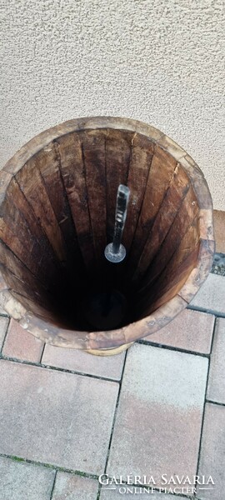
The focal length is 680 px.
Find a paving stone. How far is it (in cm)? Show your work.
Position in the image: (159, 414)
Endpoints: (147, 474), (171, 351)
Span in pixels = √((171 − 147)² + (474 − 351)²) = 125 px
Physical span ≈ 24.0 cm
Depth = focal length × physical span ÷ span in pixels = 680 × 24.0 ÷ 125 = 130.6 cm
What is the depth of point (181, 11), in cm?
102.1
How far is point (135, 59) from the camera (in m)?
1.123
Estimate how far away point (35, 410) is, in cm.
130.8
